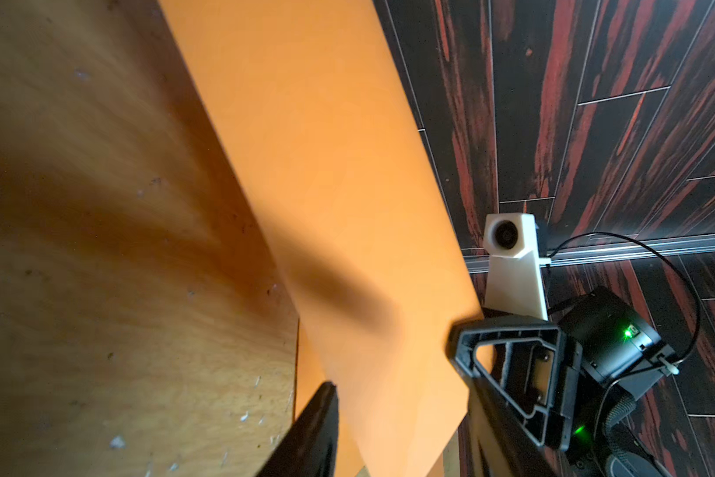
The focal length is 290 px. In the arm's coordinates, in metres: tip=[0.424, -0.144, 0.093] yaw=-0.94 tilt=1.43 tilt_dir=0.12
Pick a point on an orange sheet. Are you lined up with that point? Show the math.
Orange sheet: at (279, 34)
Where the gripper would land if lowered vertically: (198, 400)
Error right in the picture ≈ -0.068 m, ignoring height (the point only appears right of the landing spot because of the viewpoint)
Error up in the picture ≈ 0.092 m
Picture right, in the arm's axes = (cos(yaw), sin(yaw)) = (cos(-0.94), sin(-0.94)) = (0.590, -0.808)
Picture up, in the arm's axes = (-sin(yaw), cos(yaw)) = (0.808, 0.590)
Move = error right × picture right + error up × picture up = -0.068 × (0.590, -0.808) + 0.092 × (0.808, 0.590) = (0.034, 0.109) m
New position = tip + move = (0.424, -0.144) + (0.034, 0.109) = (0.458, -0.035) m
Distance to move = √(0.034² + 0.109²) = 0.114 m
Lined up (within 0.02 m)? 0.114 ≥ 0.02, so no
